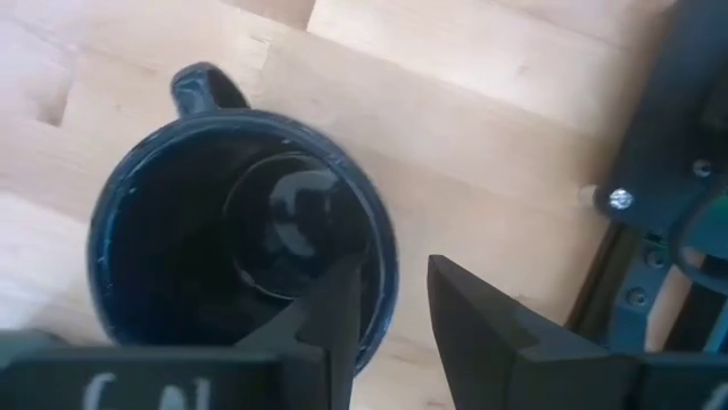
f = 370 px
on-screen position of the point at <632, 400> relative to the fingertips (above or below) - below
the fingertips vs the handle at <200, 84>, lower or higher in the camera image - lower
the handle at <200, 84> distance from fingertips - 4 inches
